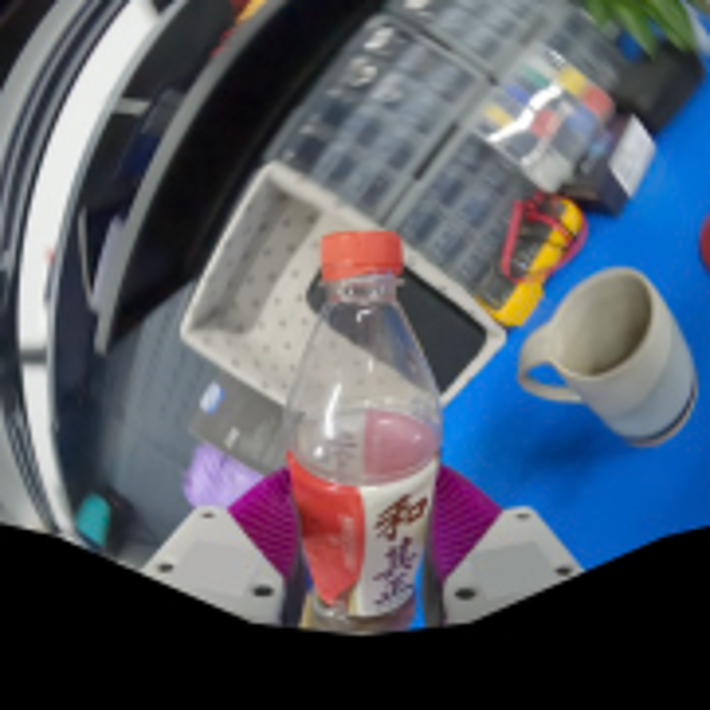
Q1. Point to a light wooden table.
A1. This photo doesn't show any light wooden table.

Q2. Judging by depth only, is the surface at (111, 488) nearer to the viewer than the surface at (394, 421)? True or false?
A2. False

Q3. In this picture, how far from the camera is the white mug, in m? Tell me briefly.
A3. Roughly 0.183 meters from the viewpoint.

